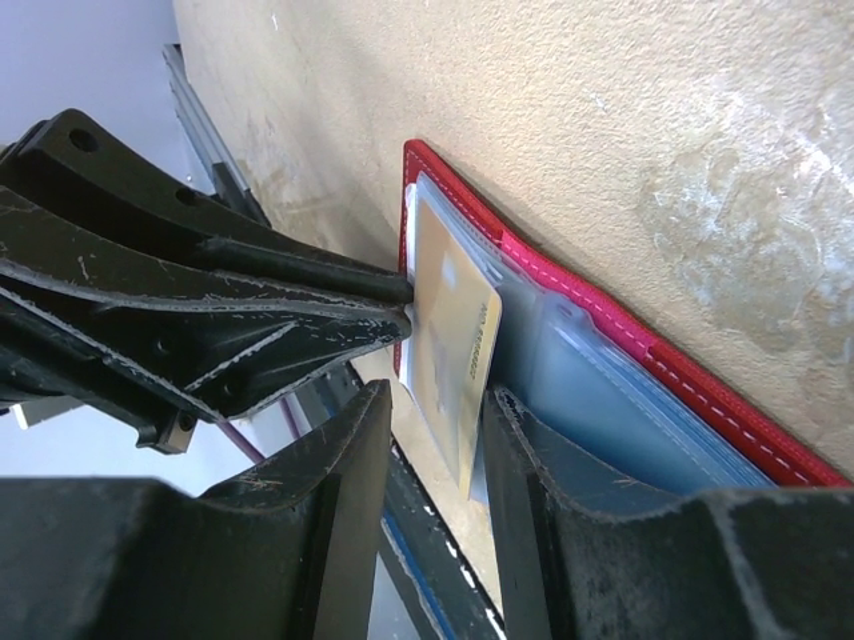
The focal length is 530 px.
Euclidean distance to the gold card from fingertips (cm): 2.6
